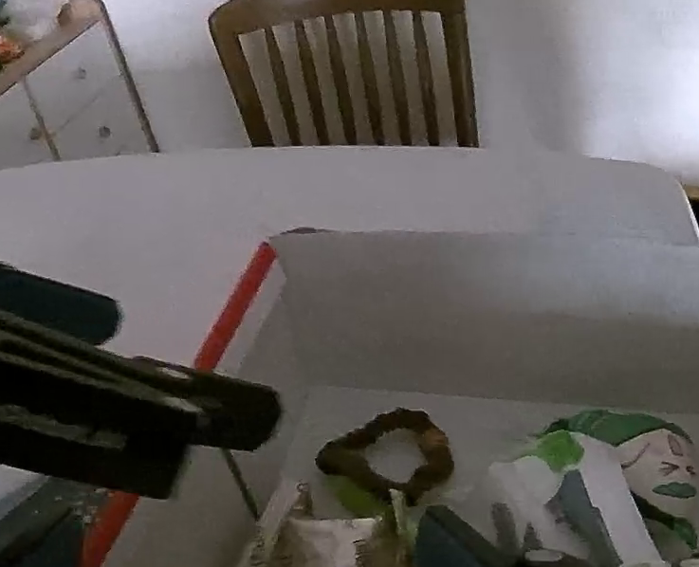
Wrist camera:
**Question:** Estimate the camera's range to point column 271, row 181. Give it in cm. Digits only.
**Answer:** 65.4

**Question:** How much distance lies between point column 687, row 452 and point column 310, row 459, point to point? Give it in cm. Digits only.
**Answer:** 19.8

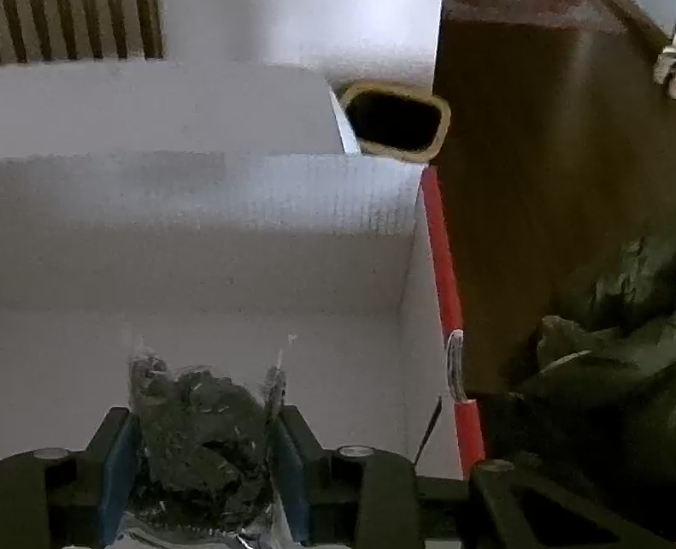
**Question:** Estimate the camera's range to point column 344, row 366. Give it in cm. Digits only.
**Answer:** 32.6

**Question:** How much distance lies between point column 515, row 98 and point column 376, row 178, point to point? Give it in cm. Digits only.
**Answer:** 175.3

